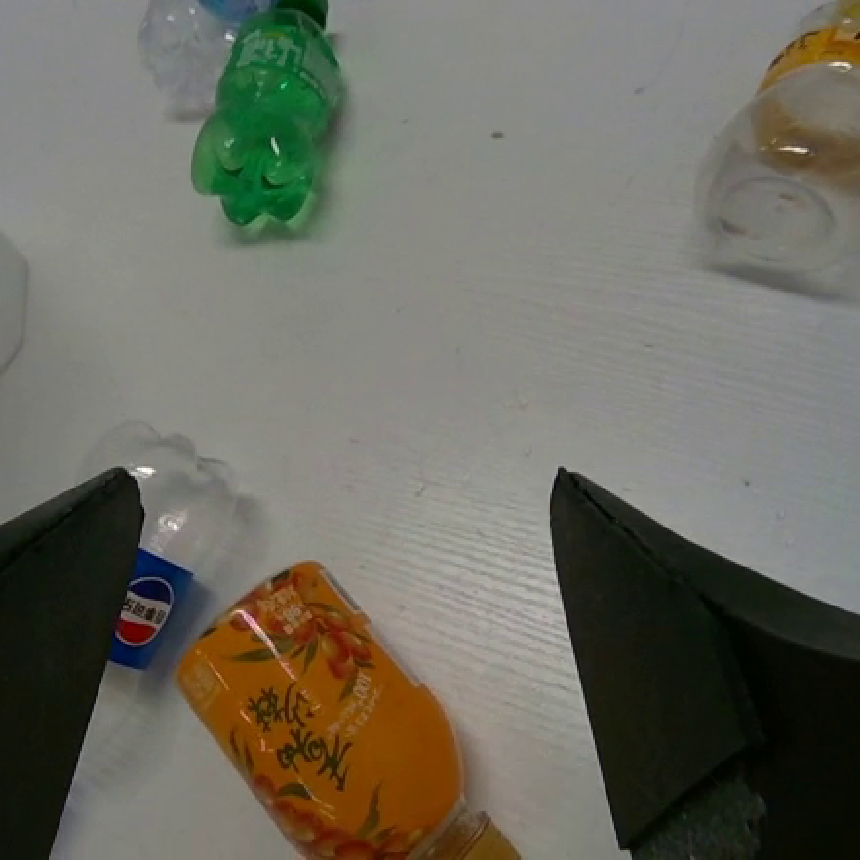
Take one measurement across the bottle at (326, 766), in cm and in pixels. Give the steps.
True span ≈ 6.0 cm
Edge pixels: (268, 809), (430, 691)
Span in the image = √((430 - 268)² + (809 - 691)²) = 200 px
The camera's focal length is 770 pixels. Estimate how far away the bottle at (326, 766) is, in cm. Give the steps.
Distance = focal length × true span / span in the image = 770 × 6.0 / 200 = 23.1 cm
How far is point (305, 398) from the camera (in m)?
0.359
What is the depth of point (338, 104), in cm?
44.5
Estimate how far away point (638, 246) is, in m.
0.343
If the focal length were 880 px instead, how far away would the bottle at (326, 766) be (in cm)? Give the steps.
Distance = focal length × true span / span in the image = 880 × 6.0 / 200 = 26.4 cm
